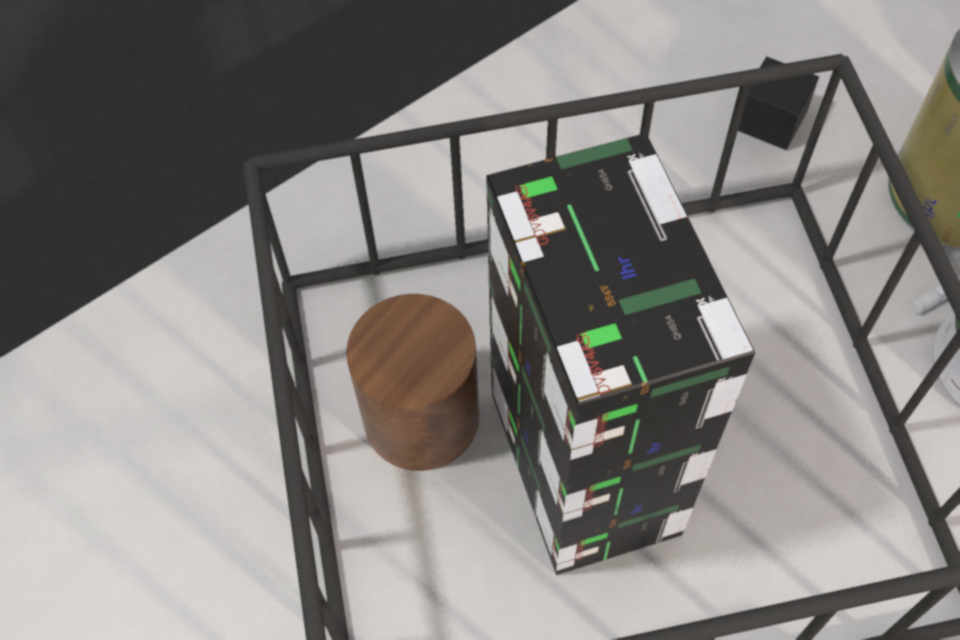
In terms of distance to the camera, between the box near 607,348 and the cylinder near 415,380 the larger belongs to the cylinder.
Measured from the camera, the block near 777,107 is 24.6 in away.
As the crow flies, the cylinder near 415,380 to the block near 777,107 is 10.6 in.
